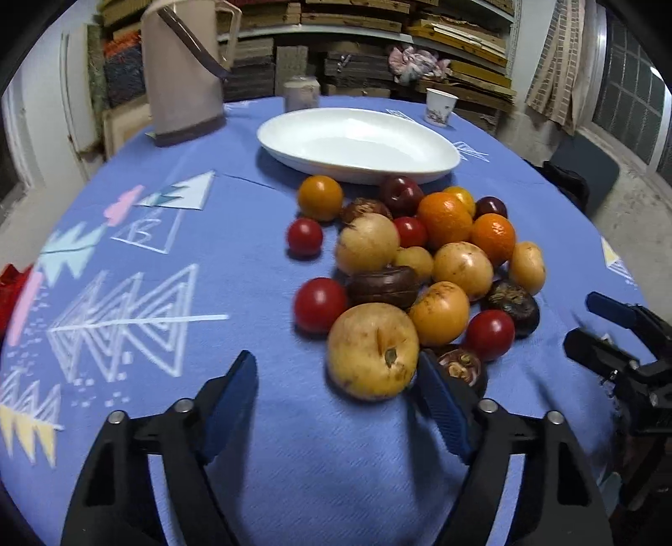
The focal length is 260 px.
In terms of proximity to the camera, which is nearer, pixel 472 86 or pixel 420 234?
pixel 420 234

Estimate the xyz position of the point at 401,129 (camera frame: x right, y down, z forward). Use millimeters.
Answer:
(104, -252, 354)

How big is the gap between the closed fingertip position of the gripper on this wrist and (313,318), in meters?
0.022

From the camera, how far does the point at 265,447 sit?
4.14 inches

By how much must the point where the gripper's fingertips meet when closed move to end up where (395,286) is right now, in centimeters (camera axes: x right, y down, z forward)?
(3.1, -3.5, 0.4)

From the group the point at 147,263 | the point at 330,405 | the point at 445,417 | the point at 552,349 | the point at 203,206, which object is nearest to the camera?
the point at 445,417

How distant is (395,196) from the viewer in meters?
0.199

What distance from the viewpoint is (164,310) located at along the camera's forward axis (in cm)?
14.9

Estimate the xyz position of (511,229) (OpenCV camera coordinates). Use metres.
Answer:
(0.138, -0.045, 0.167)

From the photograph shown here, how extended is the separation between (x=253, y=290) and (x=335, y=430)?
0.102 metres

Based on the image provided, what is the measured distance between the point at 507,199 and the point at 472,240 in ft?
0.605

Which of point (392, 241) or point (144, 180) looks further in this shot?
point (144, 180)

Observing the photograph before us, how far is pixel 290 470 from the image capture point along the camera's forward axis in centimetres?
9.9

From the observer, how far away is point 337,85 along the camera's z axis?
3.589ft

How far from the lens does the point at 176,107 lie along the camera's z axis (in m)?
0.311

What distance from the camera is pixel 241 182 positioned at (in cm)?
25.4

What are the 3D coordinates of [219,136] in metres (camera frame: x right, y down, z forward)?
(-0.207, -0.262, 0.364)

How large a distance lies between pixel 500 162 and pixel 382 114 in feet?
0.787

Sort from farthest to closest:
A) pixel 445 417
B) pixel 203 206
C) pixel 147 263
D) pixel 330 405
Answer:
pixel 203 206
pixel 147 263
pixel 330 405
pixel 445 417

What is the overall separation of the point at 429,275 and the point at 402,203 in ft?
0.226

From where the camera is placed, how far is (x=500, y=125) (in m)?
1.306

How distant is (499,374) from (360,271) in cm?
11.2

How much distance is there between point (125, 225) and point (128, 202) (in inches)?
2.29

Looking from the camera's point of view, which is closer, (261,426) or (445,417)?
(445,417)

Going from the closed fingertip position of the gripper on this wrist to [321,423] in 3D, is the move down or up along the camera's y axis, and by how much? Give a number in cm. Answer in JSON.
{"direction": "down", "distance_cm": 3.4}

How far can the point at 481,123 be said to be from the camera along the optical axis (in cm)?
123.3

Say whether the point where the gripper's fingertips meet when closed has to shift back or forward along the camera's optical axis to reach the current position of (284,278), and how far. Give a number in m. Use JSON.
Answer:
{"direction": "forward", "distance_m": 0.043}
